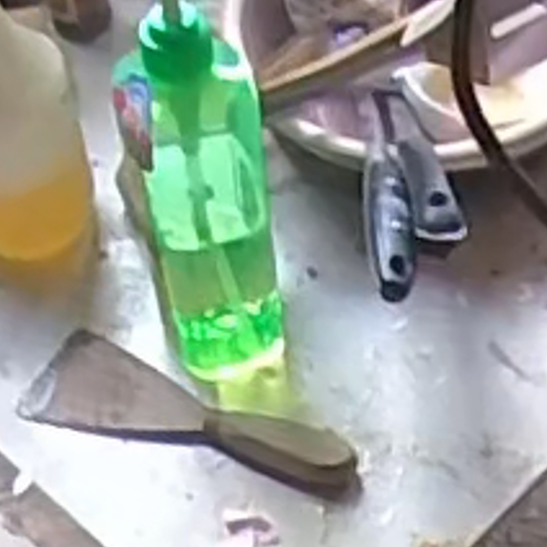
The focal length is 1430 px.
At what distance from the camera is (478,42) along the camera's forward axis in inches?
34.37

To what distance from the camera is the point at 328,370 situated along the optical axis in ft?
2.696

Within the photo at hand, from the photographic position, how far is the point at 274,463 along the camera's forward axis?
0.772 metres

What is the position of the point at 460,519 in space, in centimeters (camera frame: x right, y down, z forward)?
(9.8, 12.9, 74.5)

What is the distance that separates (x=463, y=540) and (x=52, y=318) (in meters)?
0.291

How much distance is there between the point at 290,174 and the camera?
928 millimetres

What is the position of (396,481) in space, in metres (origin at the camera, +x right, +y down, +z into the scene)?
(0.066, 0.112, 0.769)

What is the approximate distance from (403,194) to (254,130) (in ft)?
0.283

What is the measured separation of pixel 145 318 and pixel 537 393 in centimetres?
23.6

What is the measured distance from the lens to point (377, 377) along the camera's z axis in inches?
32.09

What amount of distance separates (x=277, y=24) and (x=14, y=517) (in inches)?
20.07

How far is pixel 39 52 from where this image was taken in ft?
2.691

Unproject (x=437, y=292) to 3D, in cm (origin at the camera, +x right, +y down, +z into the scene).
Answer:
(9.5, 1.2, 83.2)

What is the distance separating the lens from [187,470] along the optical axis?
2.584 feet

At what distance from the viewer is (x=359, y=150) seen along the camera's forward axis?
2.763 feet

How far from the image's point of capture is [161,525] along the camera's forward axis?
0.764 m

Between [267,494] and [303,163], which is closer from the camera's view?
[267,494]

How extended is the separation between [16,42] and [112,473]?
0.802ft

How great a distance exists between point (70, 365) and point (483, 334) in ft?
0.791

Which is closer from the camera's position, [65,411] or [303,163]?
[65,411]
